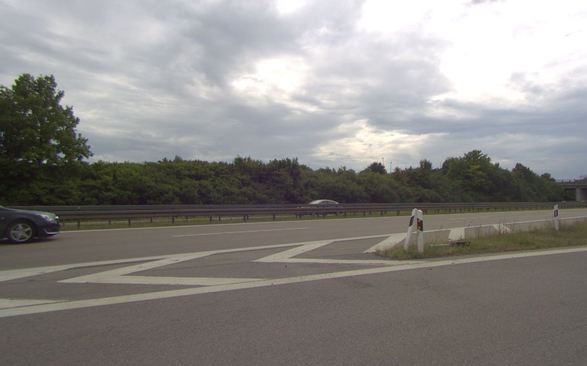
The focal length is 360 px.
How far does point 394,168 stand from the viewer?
7059 centimetres

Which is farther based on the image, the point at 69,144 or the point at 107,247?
the point at 69,144

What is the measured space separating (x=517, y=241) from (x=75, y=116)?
37663mm

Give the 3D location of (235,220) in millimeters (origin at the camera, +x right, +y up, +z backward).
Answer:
(-2965, -1822, -18455)

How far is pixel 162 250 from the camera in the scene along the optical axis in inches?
335

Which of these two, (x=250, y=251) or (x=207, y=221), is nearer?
(x=250, y=251)

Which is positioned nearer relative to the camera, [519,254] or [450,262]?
[450,262]

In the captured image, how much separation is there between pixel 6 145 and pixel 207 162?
18.9 metres

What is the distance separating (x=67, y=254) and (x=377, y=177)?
59533 millimetres

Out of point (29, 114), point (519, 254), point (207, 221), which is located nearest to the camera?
point (519, 254)

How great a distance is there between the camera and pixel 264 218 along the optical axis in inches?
778

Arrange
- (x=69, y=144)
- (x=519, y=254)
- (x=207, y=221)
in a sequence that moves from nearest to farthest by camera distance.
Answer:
(x=519, y=254), (x=207, y=221), (x=69, y=144)

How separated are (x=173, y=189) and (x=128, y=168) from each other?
14.9 feet

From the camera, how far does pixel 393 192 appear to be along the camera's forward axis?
59119mm

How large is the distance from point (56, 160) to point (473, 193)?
74479 mm

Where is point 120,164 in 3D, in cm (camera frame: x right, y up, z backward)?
(-1741, 177, -3632)

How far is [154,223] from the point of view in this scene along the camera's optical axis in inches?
634

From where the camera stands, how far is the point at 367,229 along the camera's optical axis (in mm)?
14116

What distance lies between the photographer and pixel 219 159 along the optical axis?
4497 cm

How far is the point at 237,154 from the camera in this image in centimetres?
4789

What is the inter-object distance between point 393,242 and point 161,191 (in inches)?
1169

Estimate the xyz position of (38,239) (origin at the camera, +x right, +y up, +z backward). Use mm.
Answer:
(-7292, -1561, -10255)

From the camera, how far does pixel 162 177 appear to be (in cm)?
3716
